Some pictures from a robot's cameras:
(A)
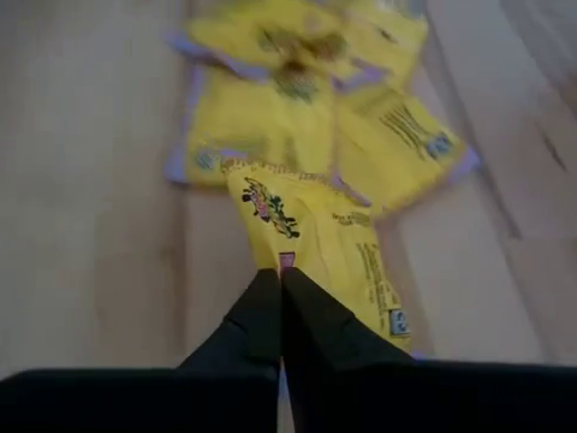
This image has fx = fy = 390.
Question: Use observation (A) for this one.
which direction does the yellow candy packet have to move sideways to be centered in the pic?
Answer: left

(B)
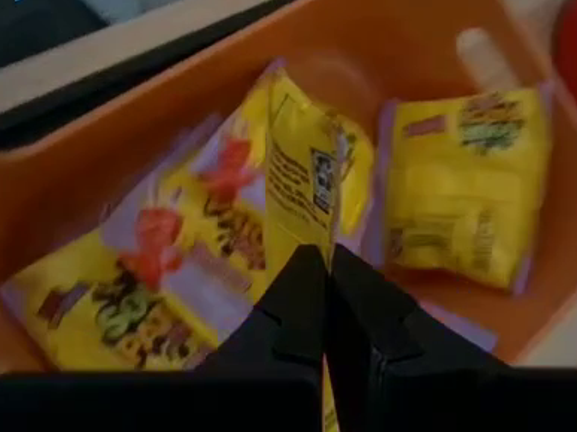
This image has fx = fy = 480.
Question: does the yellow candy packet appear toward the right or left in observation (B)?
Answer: right

